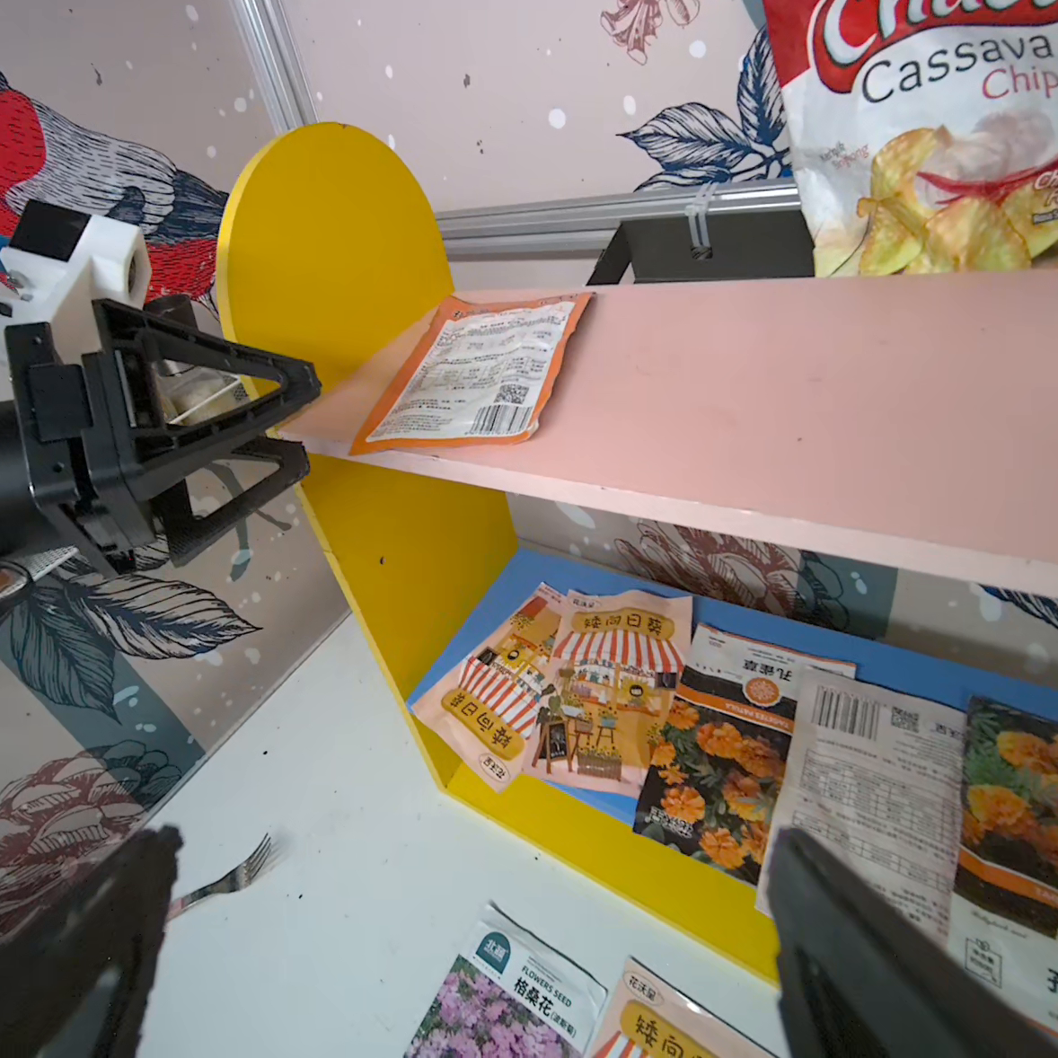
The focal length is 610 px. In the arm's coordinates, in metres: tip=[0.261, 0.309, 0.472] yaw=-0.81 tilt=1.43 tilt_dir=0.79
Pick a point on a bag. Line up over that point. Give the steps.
Bag: at (972, 98)
Spot straight below the gripper: (524, 1004)
Gap right in the picture ≈ 0.266 m
Gap up in the picture ≈ 0.316 m
Picture right, in the arm's axes = (cos(yaw), sin(yaw)) = (cos(-0.81), sin(-0.81)) = (0.689, -0.724)
Picture up, in the arm's axes = (-sin(yaw), cos(yaw)) = (0.724, 0.689)
Move = gap right × picture right + gap up × picture up = 0.266 × (0.689, -0.724) + 0.316 × (0.724, 0.689) = (0.412, 0.025) m
Target = tip + move = (0.261, 0.309) + (0.412, 0.025) = (0.673, 0.334) m
Length of the move = √(0.412² + 0.025²) = 0.413 m
Lined up before moving (within 0.02 m)? 0.413 ≥ 0.02, so no
